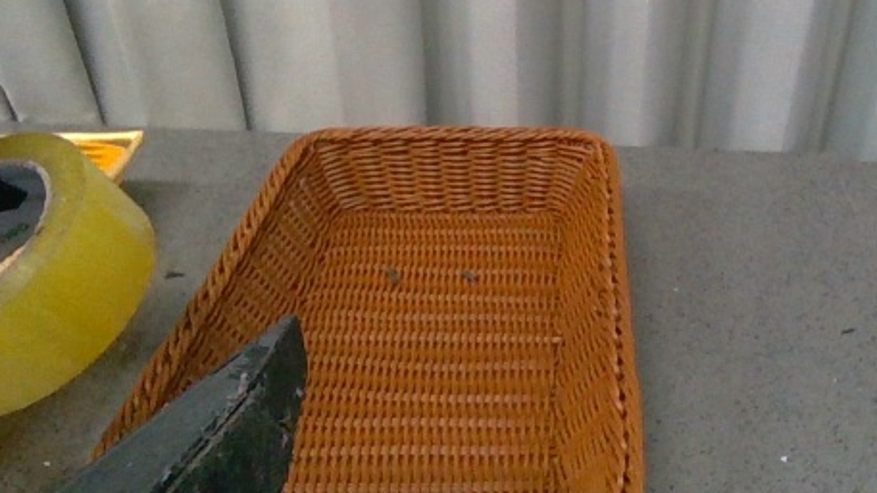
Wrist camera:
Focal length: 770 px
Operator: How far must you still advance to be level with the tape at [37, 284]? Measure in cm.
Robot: 15.1 cm
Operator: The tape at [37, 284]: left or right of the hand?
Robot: left
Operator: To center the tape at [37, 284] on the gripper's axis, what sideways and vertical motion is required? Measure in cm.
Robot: 20.2 cm to the left, 11.5 cm down
